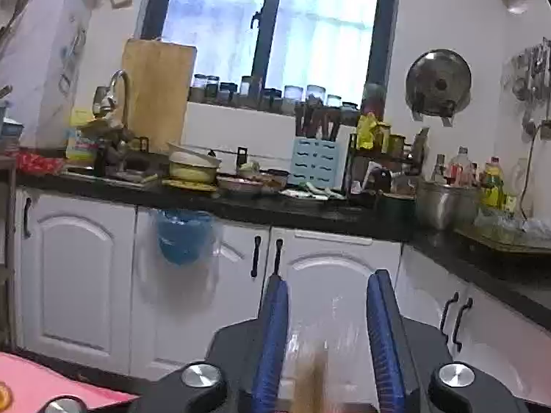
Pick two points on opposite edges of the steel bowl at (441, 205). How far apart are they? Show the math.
True size ≈ 20.3 cm
Opposite edges: (416, 202), (476, 211)
Size in the image = sqrt((476 - 416)^2 + (211 - 202)^2) = 61 px
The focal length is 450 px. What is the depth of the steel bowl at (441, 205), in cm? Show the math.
Depth = focal length * true size / size in the image = 450 * 20.3 / 61 = 149.8 cm
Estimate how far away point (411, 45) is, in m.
1.922
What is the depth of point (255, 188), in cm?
154.5
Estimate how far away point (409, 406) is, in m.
0.071
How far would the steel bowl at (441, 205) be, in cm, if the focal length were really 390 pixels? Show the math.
Depth = focal length * true size / size in the image = 390 * 20.3 / 61 = 129.8 cm
